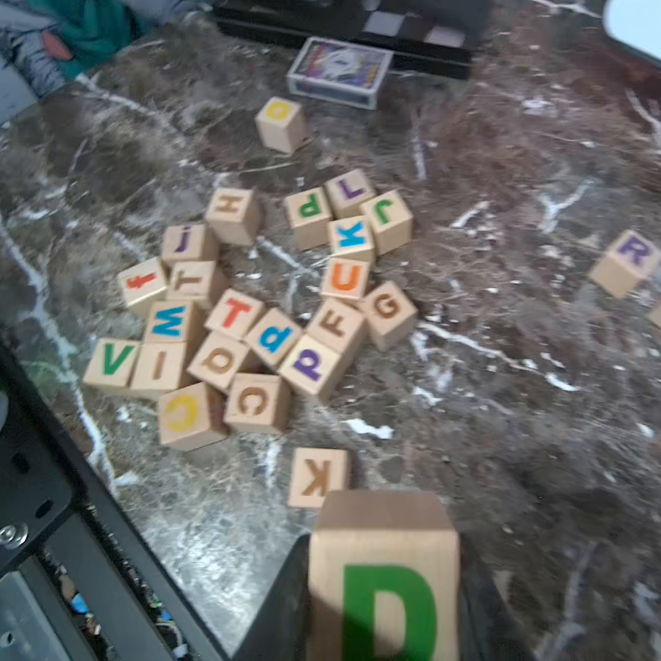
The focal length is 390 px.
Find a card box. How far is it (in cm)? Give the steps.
Position in the image: (340, 72)
Edges: (292, 63), (383, 81)
Apparent size = sqrt((383 - 292)**2 + (81 - 63)**2) = 93 px
Real size ~ 9.5 cm
Distance from the camera = focal length * real size / apparent size = 390 * 9.5 / 93 = 39.8 cm
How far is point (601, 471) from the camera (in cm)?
24.7
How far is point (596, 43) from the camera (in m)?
0.416
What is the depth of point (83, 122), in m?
0.397
